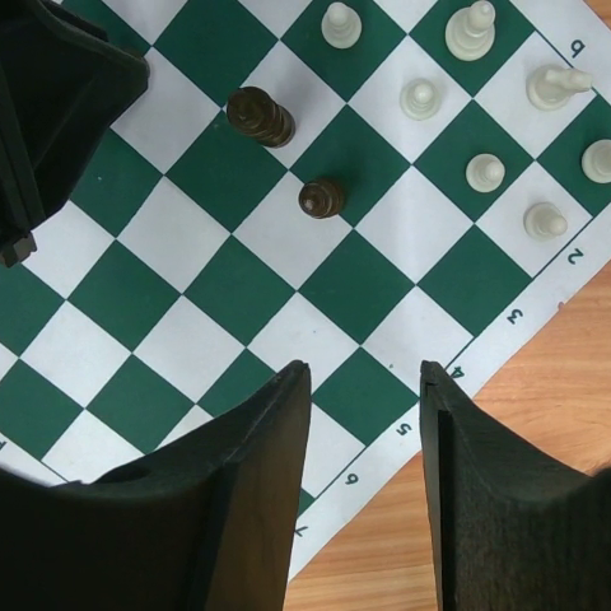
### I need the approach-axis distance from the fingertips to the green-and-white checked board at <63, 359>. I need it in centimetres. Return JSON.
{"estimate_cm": 6.0}

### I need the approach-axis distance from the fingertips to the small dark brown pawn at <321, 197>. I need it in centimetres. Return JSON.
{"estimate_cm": 7.8}

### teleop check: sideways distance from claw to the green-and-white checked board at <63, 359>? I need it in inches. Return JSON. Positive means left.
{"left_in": 5.6}

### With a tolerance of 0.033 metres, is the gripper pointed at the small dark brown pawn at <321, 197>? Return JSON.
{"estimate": true}

